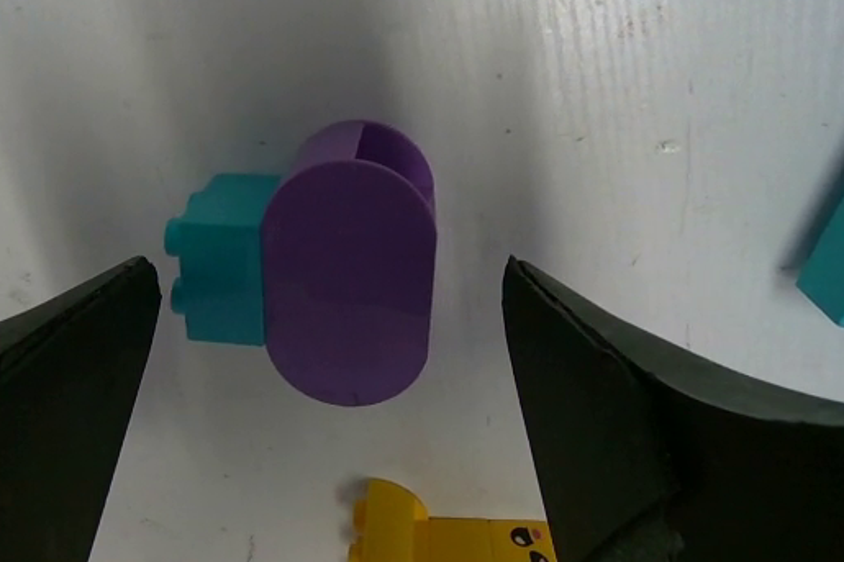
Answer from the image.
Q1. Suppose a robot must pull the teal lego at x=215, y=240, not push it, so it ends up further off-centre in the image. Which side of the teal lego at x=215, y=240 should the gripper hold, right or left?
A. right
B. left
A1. B.

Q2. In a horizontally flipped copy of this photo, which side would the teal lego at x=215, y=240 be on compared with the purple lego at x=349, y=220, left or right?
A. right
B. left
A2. A.

